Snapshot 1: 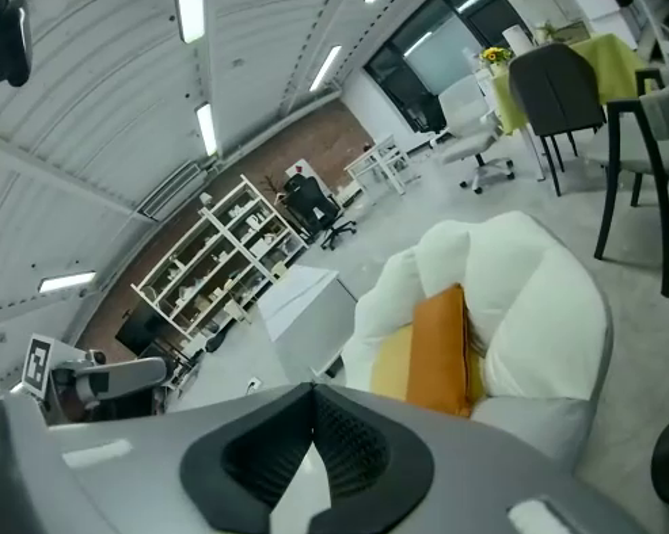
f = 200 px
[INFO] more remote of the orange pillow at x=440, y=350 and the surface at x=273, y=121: The surface at x=273, y=121.
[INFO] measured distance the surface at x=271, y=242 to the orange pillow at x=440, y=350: 12.6 ft.
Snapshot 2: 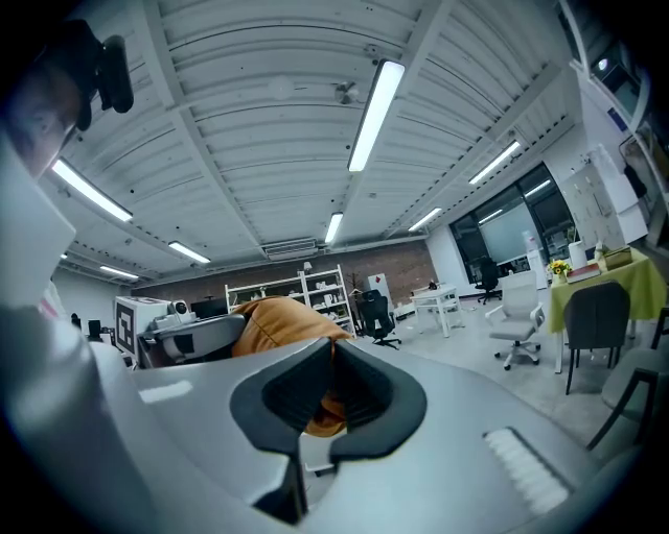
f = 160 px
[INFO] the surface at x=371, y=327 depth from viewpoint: 8.3 ft.
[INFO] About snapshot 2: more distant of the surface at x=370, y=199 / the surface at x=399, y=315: The surface at x=399, y=315.
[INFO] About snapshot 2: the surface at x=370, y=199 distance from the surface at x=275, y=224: 6.6 ft.
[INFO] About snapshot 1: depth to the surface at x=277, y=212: 12.7 ft.
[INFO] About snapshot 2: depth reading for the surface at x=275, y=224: 10.3 ft.
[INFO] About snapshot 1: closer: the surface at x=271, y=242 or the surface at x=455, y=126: The surface at x=455, y=126.
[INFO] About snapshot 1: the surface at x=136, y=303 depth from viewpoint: 10.2 ft.
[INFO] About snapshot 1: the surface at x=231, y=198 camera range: 11.8 ft.
